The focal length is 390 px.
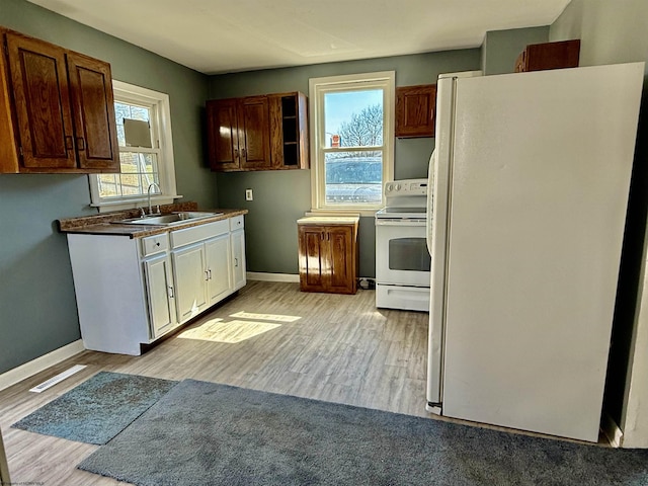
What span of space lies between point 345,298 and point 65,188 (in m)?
2.66

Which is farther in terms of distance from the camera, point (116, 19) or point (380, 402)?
point (116, 19)

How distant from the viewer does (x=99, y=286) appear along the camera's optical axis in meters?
2.87

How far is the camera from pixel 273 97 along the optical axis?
4133 mm

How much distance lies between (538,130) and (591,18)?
4.14 ft

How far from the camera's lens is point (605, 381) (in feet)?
6.48

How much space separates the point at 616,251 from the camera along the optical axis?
170 cm

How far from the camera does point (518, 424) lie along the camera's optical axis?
194cm

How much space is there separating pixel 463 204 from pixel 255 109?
301 cm

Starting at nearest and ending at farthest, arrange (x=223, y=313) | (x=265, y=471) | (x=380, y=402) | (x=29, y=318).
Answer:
(x=265, y=471)
(x=380, y=402)
(x=29, y=318)
(x=223, y=313)

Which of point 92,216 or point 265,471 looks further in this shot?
point 92,216

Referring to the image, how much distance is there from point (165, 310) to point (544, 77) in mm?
2840

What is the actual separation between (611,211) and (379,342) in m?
1.81

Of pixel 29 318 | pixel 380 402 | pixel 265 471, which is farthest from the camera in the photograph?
pixel 29 318

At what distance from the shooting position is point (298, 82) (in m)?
4.36

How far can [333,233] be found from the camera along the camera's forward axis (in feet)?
13.4

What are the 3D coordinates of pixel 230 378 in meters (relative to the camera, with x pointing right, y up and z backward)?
(-0.61, -0.88, -2.52)

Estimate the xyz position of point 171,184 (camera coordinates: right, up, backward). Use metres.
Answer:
(-1.58, 0.60, -4.02)

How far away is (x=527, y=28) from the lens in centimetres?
329

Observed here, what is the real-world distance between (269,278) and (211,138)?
1.81 metres

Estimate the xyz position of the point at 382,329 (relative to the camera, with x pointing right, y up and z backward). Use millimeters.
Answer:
(490, -729, -3264)

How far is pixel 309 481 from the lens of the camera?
1.64 m

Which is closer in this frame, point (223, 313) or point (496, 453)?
point (496, 453)
